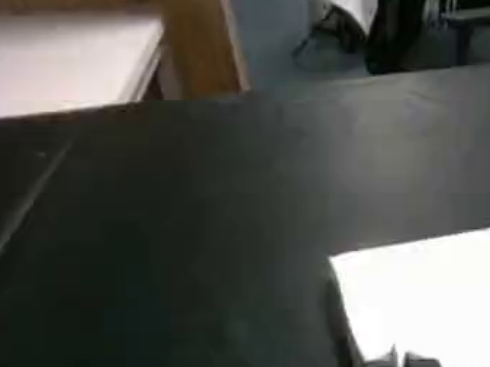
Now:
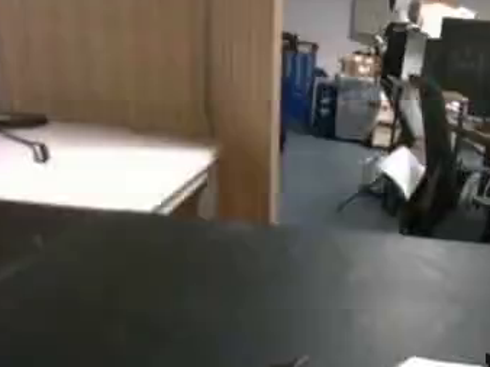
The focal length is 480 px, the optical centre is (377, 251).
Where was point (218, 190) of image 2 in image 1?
[174, 64]
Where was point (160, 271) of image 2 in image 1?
[172, 161]
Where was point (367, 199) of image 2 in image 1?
[321, 39]
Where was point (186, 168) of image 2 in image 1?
[139, 47]
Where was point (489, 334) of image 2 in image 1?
out of view
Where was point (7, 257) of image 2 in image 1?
[23, 178]
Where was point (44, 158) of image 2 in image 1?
out of view
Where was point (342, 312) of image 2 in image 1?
[355, 163]
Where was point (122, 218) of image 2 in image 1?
[108, 116]
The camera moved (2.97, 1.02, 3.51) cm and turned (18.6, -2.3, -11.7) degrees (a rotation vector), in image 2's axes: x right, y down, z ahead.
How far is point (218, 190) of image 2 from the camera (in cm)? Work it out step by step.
In image 1: (174, 64)
Lens distortion: small
Without the rotation = (174, 64) rotated by (-18.6, 2.3, 11.7) degrees = (234, 198)
Parallax in x = 234 - 218 = 16 px
Pixels from centre = 234 - 377 = -143 px
Depth = (focal length * move right - pixels from centre * move ahead) / parallax = (480 * 2.97 - (-143) * 3.51) / 16 = (1425.6 - (-501.93)) / 16 = 1927.53 / 16 = 120.5 cm
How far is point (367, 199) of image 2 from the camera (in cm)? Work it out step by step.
In image 1: (321, 39)
Lens distortion: small
Without the rotation = (321, 39) rotated by (-18.6, 2.3, 11.7) degrees = (370, 202)
Parallax in x = 370 - 367 = 3 px, too small to triangulate
Estimated depth ≈ 381.7 cm
